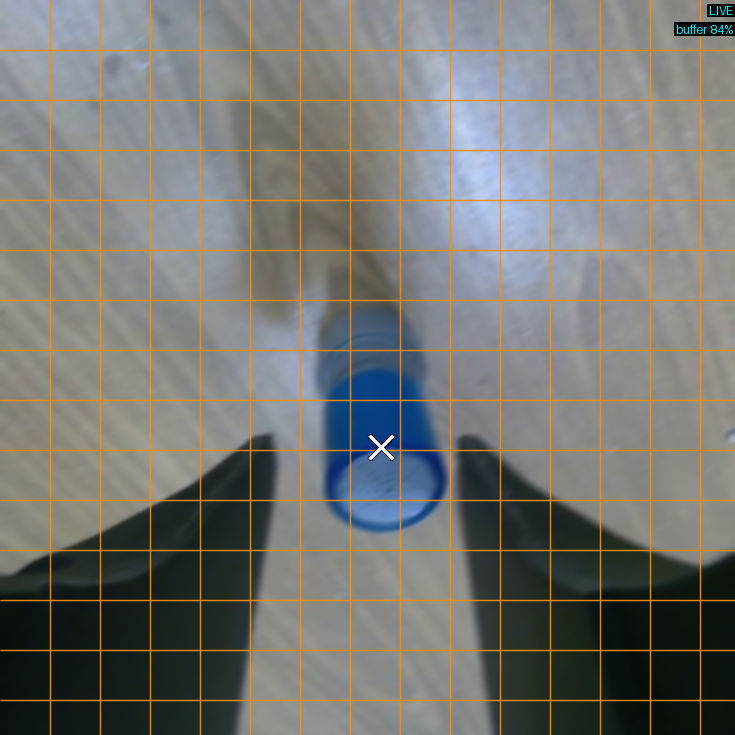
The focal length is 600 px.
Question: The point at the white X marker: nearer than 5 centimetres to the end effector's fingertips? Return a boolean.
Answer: true

